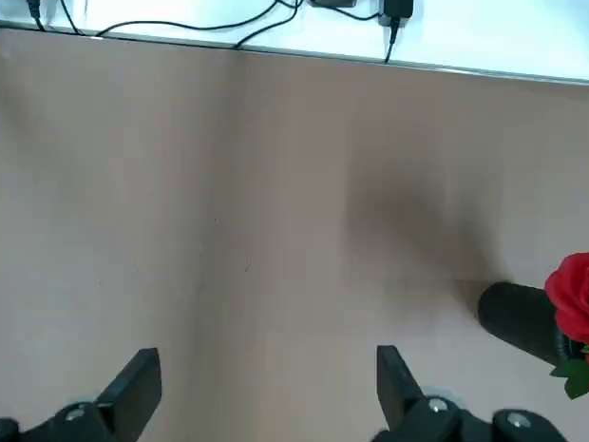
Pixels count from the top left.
Point 356,213 has a depth from the camera of 640mm.
From the viewpoint of this photo, point 272,301 is 629mm away.
From where the picture was taken, point 230,347 is about 623mm away.
Relative to the camera, point 141,137 sits at a depth of 638mm.
